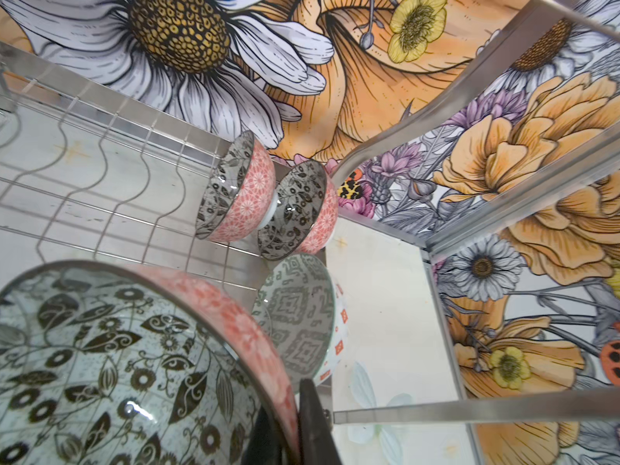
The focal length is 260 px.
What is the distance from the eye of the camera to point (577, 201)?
44.1 centimetres

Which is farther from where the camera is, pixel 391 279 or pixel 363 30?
pixel 391 279

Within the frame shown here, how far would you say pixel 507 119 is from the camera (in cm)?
39.1

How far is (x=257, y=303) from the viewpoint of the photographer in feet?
0.895

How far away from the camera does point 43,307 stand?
82 mm

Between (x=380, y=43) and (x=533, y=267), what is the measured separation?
417 millimetres

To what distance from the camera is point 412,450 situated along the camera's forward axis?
327mm

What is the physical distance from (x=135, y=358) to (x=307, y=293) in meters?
0.182

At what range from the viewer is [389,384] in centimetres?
35.7

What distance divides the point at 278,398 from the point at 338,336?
12.9 cm

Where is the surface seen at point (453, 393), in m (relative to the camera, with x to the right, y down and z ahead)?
(0.221, 0.234, 0.410)

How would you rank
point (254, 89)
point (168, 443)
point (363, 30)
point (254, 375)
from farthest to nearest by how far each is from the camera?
point (254, 89)
point (363, 30)
point (168, 443)
point (254, 375)

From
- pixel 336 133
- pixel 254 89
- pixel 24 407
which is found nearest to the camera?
pixel 24 407

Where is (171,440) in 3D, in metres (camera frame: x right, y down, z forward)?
(-0.065, 0.091, 0.112)

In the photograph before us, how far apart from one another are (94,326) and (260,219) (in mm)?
168

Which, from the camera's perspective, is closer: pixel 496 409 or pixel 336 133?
pixel 496 409

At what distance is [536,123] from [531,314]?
0.275 m

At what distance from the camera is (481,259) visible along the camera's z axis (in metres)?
0.538

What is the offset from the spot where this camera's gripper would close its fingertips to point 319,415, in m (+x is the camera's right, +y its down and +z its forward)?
(0.011, -0.006, -0.019)

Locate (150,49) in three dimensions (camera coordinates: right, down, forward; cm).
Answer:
(-18.5, -19.7, 29.7)

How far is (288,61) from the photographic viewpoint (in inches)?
12.44

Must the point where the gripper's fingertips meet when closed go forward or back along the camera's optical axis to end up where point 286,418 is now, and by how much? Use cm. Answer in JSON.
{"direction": "back", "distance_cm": 2.4}

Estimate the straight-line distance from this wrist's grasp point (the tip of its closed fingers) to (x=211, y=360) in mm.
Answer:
43

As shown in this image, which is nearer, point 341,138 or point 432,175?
point 341,138

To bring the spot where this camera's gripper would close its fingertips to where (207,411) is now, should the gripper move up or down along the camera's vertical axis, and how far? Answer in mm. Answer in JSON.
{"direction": "down", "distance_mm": 23}

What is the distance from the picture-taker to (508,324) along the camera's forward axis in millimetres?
468

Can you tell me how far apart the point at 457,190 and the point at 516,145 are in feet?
0.330
